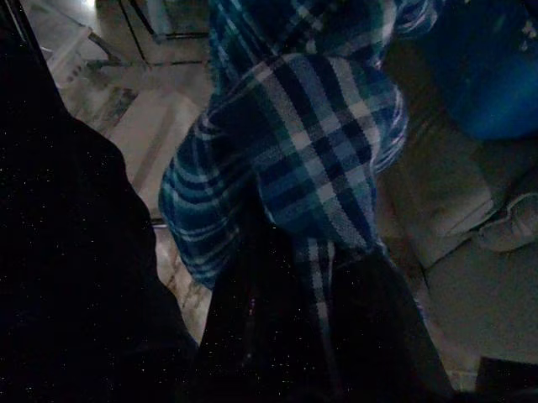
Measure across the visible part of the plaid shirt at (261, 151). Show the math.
True size ≈ 3.9 cm
Opposite edges: (189, 133), (373, 181)
Size in pixels = √((373 − 189)² + (181 − 133)²) = 190 px
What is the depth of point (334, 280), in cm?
6.3
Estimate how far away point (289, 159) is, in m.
0.061
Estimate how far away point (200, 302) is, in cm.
73.9
